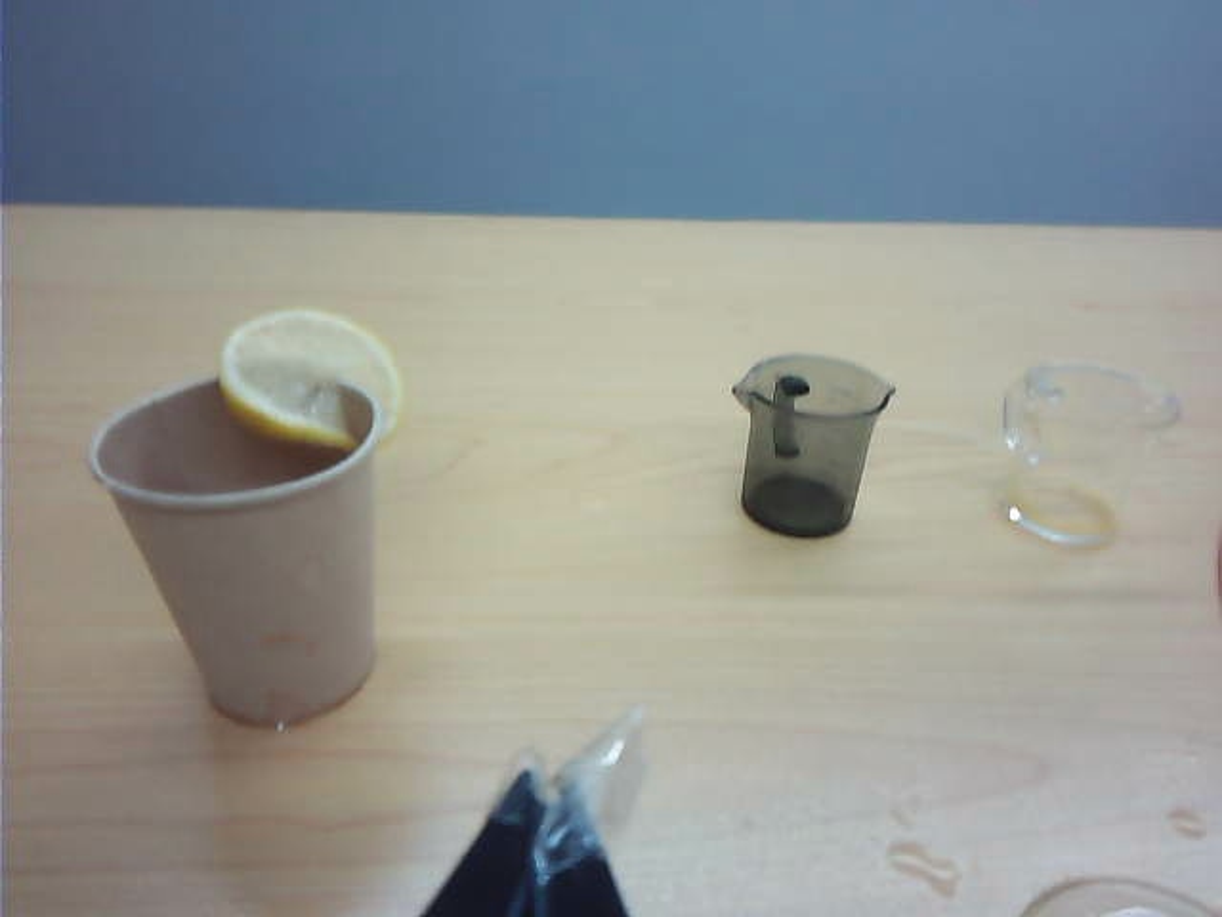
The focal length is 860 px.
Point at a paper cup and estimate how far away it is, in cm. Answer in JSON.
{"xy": [249, 524], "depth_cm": 22.4}
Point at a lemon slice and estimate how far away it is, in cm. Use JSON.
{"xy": [287, 362], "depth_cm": 27.3}
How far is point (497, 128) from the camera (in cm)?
69.7
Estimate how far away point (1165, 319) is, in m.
0.60
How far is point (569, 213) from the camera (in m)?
0.74
